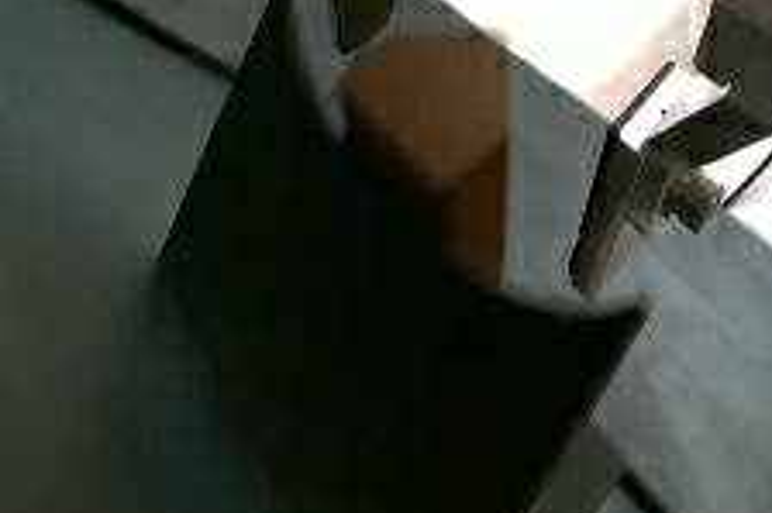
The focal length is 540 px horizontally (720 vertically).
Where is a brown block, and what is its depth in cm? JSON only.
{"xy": [429, 115], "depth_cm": 12.1}
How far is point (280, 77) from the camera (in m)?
0.144
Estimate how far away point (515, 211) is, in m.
0.401
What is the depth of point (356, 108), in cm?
12.5
